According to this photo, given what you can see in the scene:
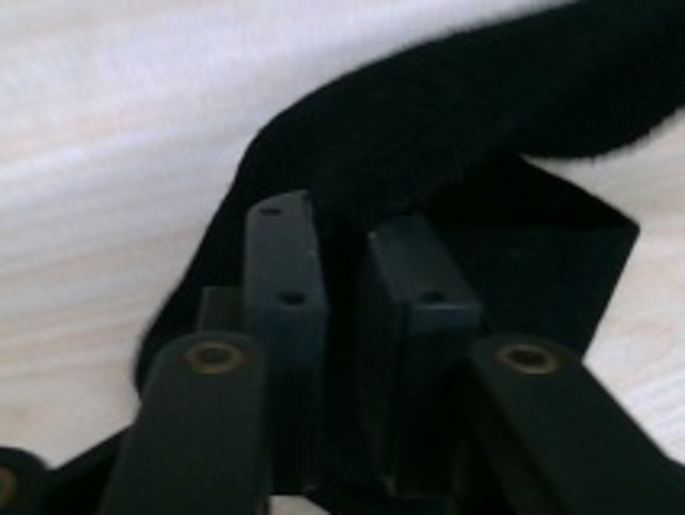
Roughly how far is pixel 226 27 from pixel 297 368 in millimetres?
115

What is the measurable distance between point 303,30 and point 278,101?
2.0cm

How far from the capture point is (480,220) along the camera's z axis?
174 millimetres

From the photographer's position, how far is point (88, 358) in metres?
0.159

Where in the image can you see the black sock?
(570, 78)

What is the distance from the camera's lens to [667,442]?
177mm

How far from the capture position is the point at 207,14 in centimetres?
17.1

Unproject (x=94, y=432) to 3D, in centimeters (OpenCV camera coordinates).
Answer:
(-5.8, 4.1, 15.8)

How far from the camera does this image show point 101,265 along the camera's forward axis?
0.531ft

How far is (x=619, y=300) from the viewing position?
0.587 ft

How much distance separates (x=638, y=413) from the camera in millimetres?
177

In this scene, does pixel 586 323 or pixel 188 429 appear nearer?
pixel 188 429

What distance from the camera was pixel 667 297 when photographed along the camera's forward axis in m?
0.181

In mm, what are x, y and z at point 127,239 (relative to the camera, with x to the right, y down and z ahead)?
(-52, -4, 163)

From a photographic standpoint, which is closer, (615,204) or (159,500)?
(159,500)

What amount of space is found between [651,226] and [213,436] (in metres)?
0.150

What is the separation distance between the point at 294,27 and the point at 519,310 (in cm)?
9.0

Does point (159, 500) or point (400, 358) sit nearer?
point (159, 500)
